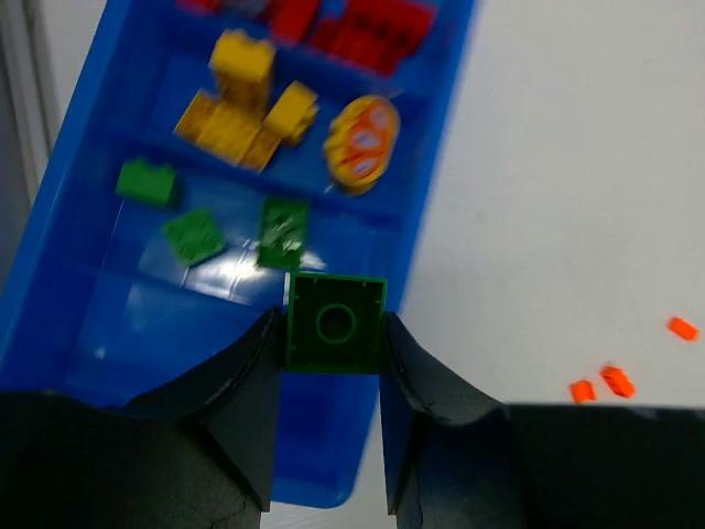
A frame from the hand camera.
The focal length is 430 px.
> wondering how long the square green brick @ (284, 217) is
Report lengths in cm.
4.6 centimeters.
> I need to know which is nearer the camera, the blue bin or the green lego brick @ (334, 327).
The green lego brick.
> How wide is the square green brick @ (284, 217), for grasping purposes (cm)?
3.1 centimeters.
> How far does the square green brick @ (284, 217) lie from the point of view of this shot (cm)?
29.4 centimeters.
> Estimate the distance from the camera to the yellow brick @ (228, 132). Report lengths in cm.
29.1 centimeters.
